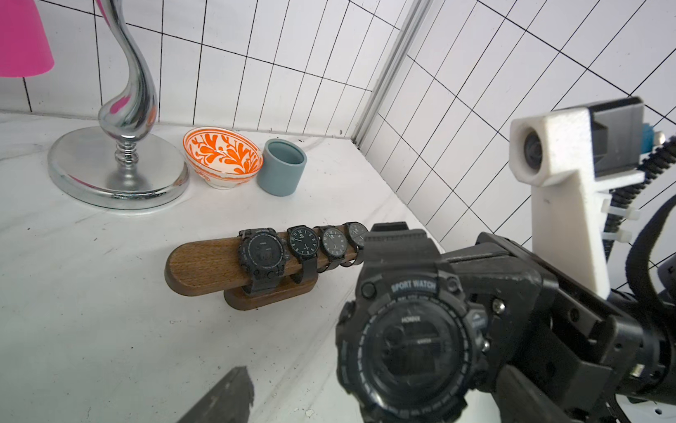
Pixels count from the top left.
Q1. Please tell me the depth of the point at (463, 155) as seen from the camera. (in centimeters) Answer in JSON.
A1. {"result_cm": 66.7}

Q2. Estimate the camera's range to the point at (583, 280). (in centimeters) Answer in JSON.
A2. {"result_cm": 12.6}

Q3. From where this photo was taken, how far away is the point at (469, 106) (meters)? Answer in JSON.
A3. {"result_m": 0.644}

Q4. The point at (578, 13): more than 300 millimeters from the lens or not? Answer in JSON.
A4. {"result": true}

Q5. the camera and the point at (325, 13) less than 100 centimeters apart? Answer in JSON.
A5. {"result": true}

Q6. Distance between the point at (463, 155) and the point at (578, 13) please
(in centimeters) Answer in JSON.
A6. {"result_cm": 31.2}

